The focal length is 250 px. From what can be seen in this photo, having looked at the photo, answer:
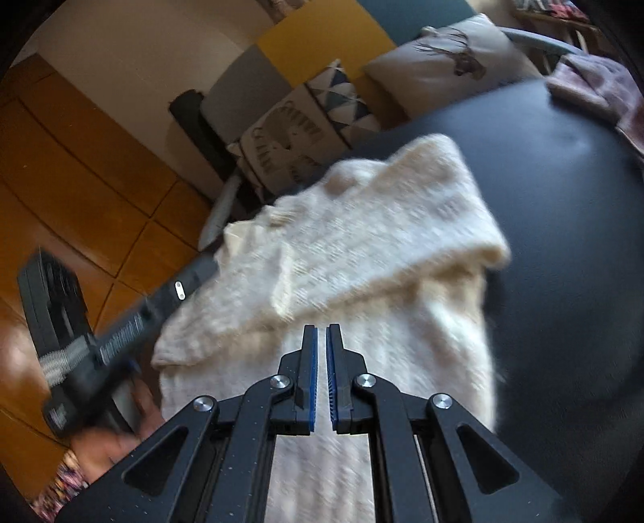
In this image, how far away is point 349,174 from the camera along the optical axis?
242mm

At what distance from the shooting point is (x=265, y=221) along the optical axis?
33.0 cm

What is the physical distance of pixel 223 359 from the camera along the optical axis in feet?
0.781

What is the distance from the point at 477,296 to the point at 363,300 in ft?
0.254

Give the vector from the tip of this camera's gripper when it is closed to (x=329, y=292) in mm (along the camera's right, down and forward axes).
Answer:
(7, -19, 59)

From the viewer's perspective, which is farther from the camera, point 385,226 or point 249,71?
point 249,71

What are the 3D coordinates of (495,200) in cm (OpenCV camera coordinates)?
(14.1, -5.5, 15.4)

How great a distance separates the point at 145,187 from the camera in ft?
3.419

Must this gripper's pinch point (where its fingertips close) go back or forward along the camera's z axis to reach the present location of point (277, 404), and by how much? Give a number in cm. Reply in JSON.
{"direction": "back", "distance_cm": 5.8}

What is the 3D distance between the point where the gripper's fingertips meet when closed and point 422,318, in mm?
61

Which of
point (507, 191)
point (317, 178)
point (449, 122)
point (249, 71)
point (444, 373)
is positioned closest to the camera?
point (444, 373)

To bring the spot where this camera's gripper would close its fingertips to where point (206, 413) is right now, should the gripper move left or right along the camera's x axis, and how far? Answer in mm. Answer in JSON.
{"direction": "left", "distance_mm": 36}

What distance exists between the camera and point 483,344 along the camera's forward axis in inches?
4.12

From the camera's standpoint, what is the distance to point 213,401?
0.216 feet

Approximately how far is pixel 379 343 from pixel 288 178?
0.735 metres

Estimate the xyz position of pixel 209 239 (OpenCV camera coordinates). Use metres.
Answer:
(-0.327, -0.089, 0.680)

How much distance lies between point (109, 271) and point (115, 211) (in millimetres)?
309

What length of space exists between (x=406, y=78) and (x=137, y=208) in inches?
50.11

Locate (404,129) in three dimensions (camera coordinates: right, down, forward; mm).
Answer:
(119, -196, 290)

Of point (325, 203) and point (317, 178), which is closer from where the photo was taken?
point (325, 203)

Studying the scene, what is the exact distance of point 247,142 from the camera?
0.759 m

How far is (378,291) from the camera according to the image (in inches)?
6.45

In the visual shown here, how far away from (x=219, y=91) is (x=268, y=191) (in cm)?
48.4

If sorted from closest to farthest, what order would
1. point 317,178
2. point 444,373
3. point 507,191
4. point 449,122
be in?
1. point 444,373
2. point 507,191
3. point 449,122
4. point 317,178

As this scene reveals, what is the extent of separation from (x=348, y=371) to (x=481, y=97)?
1.235ft

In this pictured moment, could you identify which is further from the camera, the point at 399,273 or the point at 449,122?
the point at 449,122

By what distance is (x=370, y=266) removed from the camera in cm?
17.3
